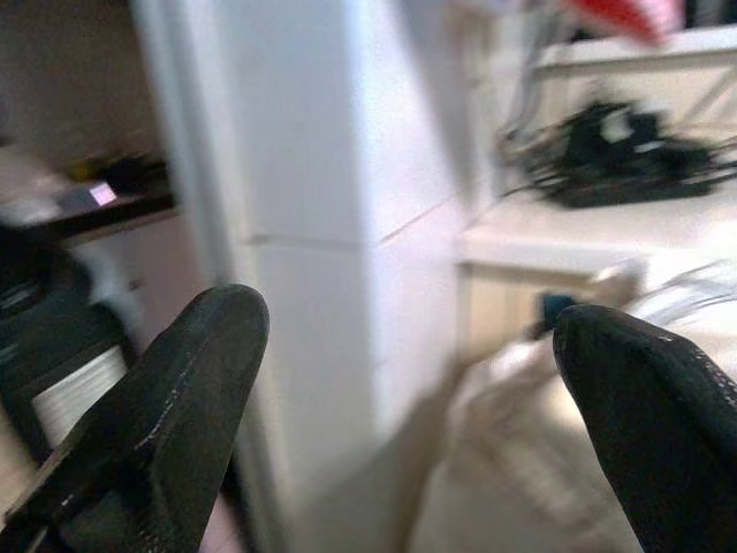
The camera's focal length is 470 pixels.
<question>How far is the spot at <283, 73> beyond the spot at <676, 491> as seen from the camera? Give it in centimetres. Leave out the unit.</question>
<answer>26.6</answer>
<question>Report the point-to-point distance between the spot at <283, 73> and the spot at <293, 497>. Give it in centimetres. Leave out the unit.</question>
<answer>43.2</answer>
<question>How much greater is the camera distance to the spot at <293, 497> than to the spot at <328, 272>? Give it in centimetres. Leave out the unit.</question>
<answer>13.9</answer>
<question>Depth-wise, the spot at <75, 365> or the spot at <256, 535>: which comes first?</question>
<answer>spot at <75, 365></answer>
<question>Could you estimate how far the spot at <542, 480> is from the camera? Give it in centimetres. Leave out the unit.</question>
<answer>18.9</answer>
<question>How far does the spot at <328, 272> sit from the spot at <542, 480>? Give it in centimetres. Leave out the unit.</question>
<answer>23.4</answer>
